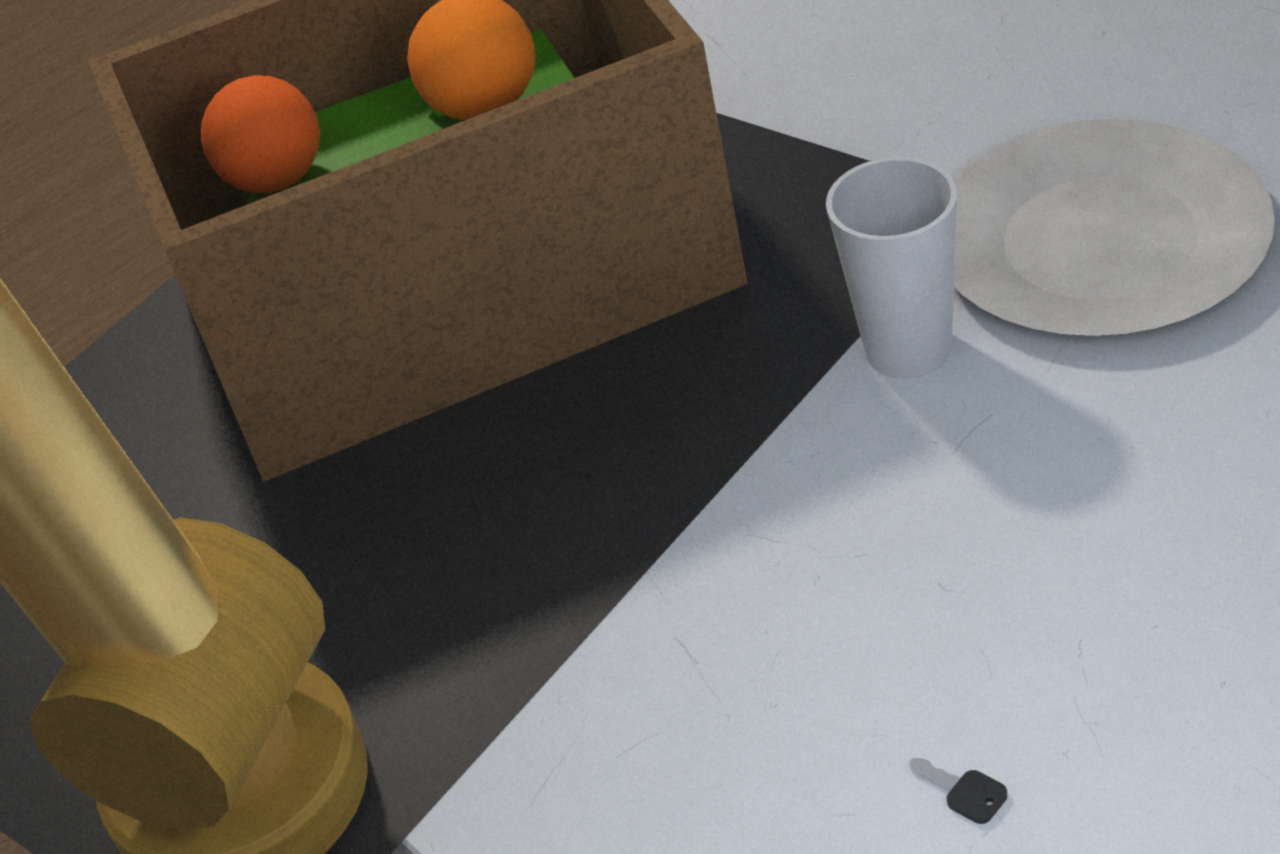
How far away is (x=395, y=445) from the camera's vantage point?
1203mm

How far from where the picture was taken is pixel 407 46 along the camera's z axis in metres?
1.286

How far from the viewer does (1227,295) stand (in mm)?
1151

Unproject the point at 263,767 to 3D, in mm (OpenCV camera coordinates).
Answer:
(-174, 157, 990)

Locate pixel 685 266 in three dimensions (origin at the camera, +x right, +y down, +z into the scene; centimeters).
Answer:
(2.6, -9.1, 122.3)

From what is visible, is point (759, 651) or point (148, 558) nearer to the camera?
point (148, 558)

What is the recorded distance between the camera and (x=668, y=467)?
115.3 cm

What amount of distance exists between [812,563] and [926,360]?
0.145 m

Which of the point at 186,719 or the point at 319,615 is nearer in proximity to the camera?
the point at 186,719

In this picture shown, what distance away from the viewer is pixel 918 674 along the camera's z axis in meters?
1.025

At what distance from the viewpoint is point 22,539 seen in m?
0.875

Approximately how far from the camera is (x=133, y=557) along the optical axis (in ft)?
2.962

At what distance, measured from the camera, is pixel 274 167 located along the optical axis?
1183 millimetres

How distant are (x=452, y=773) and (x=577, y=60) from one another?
1.652ft

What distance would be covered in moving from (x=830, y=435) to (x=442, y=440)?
218mm

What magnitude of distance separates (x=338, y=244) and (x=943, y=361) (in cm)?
33.2

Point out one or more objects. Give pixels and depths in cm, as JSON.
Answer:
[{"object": "cup", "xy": [901, 266], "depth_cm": 110.4}]

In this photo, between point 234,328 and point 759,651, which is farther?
point 234,328
